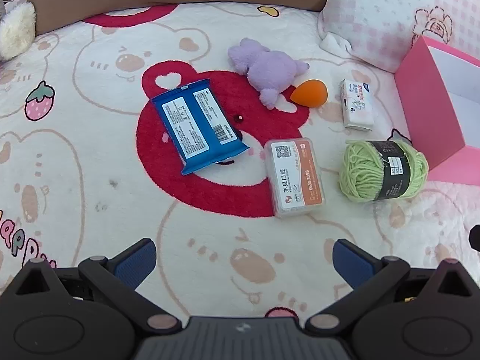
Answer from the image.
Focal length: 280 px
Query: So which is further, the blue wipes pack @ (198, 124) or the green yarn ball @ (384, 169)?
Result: It would be the blue wipes pack.
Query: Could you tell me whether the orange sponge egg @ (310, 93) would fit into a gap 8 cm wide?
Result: Yes
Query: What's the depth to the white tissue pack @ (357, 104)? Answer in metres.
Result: It's roughly 0.377 m from the lens.
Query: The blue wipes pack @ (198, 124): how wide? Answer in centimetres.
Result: Just about 7.5 cm.
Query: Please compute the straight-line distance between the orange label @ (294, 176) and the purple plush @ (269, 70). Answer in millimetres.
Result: It comes to 153 mm.
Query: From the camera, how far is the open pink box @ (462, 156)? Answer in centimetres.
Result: About 27.4 cm.
